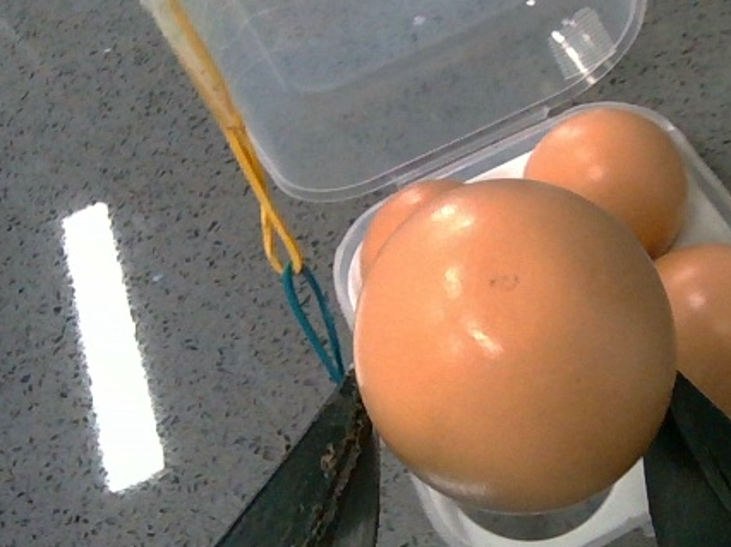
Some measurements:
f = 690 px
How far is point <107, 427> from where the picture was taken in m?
I'd say 0.225 meters.
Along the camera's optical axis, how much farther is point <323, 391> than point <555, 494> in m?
Roughly 0.135 meters.
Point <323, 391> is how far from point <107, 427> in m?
About 0.070 meters, straight-line.
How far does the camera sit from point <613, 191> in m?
Its depth is about 0.154 meters.
